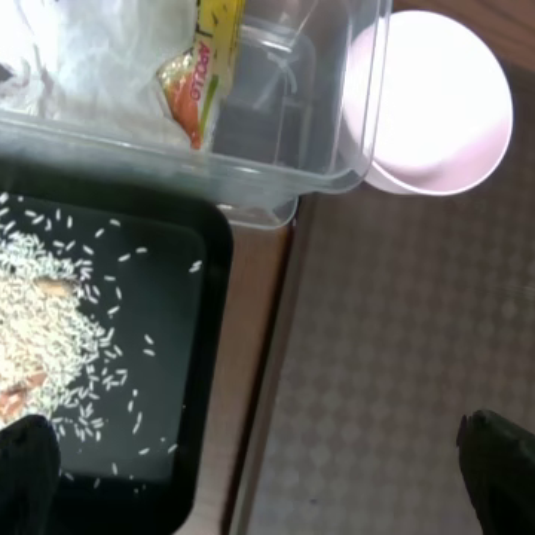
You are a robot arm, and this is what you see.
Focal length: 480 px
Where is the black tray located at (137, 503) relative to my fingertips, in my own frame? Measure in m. left 0.069 m, down 0.178 m and forward 0.123 m
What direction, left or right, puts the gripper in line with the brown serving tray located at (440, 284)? right
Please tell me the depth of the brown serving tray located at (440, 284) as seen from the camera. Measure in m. approximately 0.346 m
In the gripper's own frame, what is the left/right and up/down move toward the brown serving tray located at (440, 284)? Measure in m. right 0.133 m and down 0.091 m
